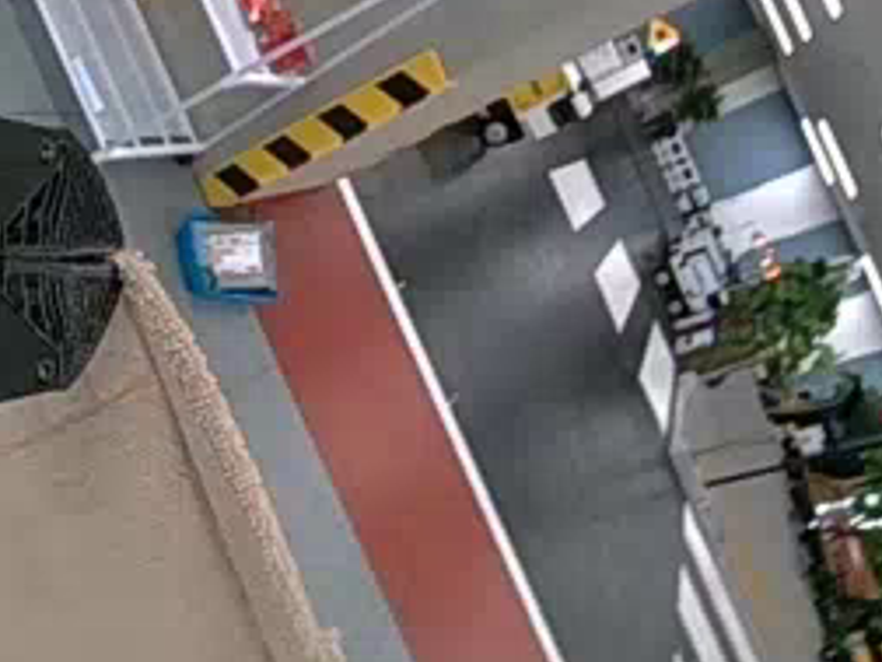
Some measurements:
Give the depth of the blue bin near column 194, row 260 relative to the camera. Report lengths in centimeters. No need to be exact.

199

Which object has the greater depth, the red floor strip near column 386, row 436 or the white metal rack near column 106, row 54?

red floor strip

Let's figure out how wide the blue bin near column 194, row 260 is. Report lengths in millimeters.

261

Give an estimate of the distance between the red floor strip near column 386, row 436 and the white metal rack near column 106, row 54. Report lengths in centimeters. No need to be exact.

148

